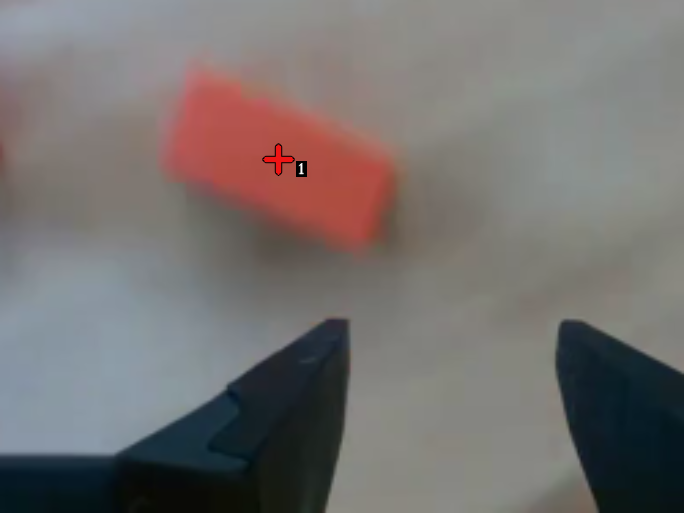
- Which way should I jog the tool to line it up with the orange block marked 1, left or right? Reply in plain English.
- Easy: left.
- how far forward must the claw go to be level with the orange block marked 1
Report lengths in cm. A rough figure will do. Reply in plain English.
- Roughly 6 centimeters.
